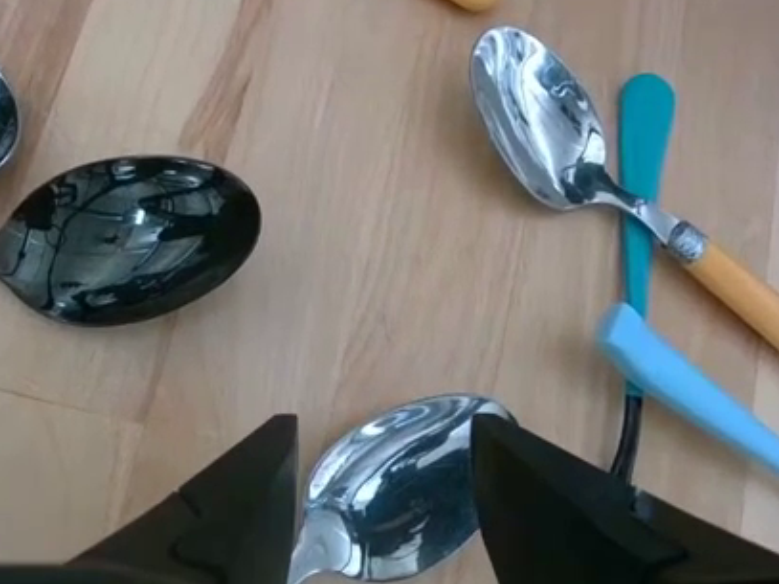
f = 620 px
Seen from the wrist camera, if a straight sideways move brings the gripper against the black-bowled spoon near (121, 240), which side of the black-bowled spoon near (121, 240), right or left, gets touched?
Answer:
right
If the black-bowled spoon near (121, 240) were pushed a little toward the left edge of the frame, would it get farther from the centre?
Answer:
yes
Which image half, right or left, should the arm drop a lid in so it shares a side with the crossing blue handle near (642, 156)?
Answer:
right
